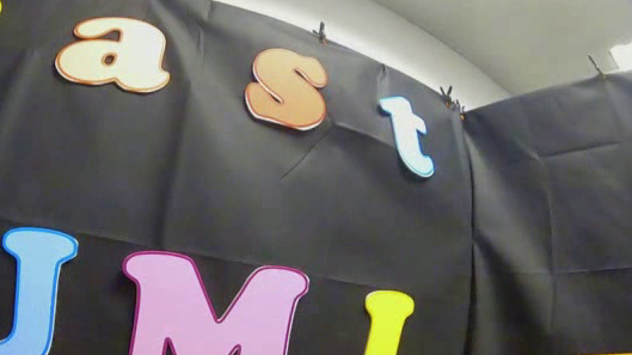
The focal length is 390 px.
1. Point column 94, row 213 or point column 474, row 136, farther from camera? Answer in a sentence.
Point column 474, row 136 is the farther one.
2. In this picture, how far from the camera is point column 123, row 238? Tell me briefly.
599 millimetres, roughly.
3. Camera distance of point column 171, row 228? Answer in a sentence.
Point column 171, row 228 sits about 644 millimetres away.
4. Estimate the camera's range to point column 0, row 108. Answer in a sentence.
I'd say 551 millimetres.
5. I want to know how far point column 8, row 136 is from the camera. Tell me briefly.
Estimated at 543 millimetres.
